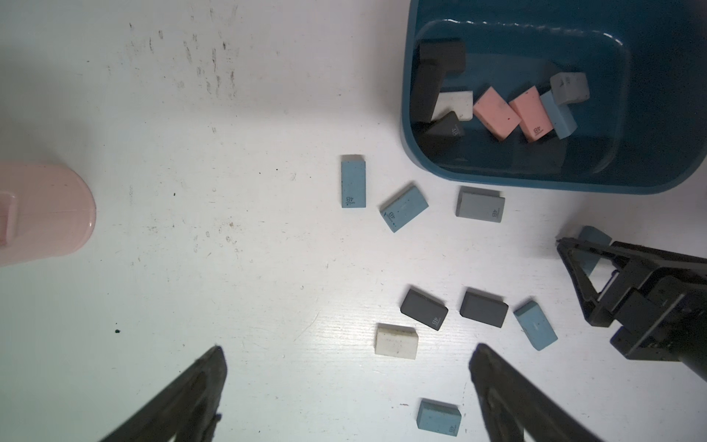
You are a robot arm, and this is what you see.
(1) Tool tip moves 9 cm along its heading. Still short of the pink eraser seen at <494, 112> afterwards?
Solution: yes
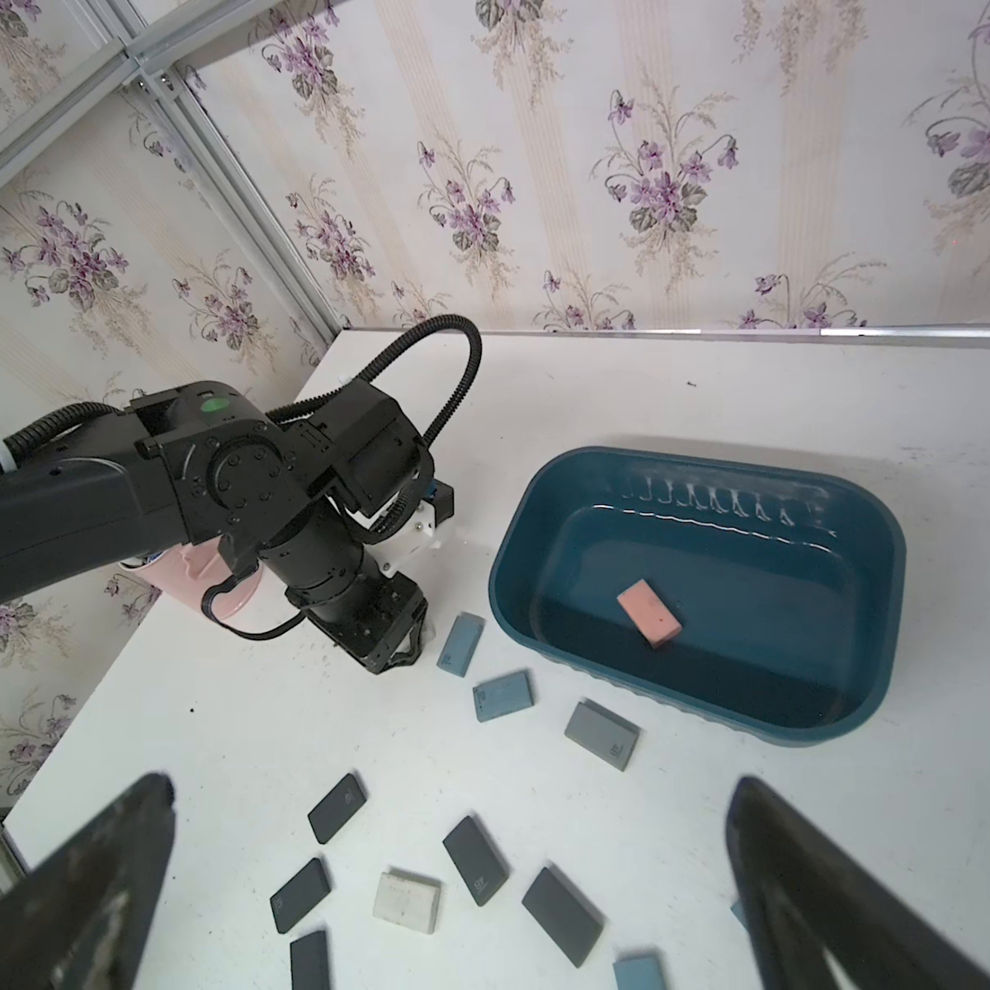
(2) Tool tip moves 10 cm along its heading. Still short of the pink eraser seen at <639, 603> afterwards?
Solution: yes
